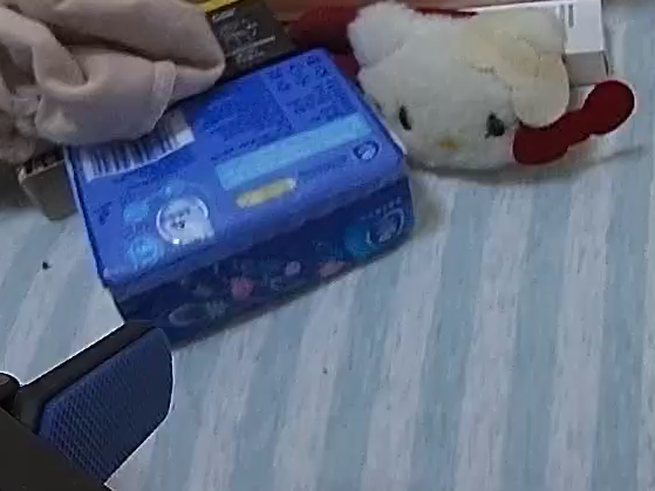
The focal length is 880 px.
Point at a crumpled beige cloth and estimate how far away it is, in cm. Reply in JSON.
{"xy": [70, 34], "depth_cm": 24.0}
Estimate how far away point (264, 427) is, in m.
0.23
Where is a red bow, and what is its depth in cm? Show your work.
Location: (548, 141)
Endpoints: (513, 155), (631, 93)
Size in pixels = √((631 - 513)² + (155 - 93)²) = 133 px
Actual size ≈ 4.2 cm
Distance = focal length × actual size / size in pixels = 880 × 4.2 / 133 = 27.8 cm
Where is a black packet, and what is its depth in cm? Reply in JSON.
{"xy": [248, 28], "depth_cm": 29.7}
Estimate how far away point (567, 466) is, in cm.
21.4
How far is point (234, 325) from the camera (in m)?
0.25
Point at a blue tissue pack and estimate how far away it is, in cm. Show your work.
Location: (248, 186)
Endpoints: (94, 261), (387, 131)
Size in pixels = √((387 - 94)² + (261 - 131)²) = 321 px
Actual size ≈ 9.1 cm
Distance = focal length × actual size / size in pixels = 880 × 9.1 / 321 = 24.9 cm
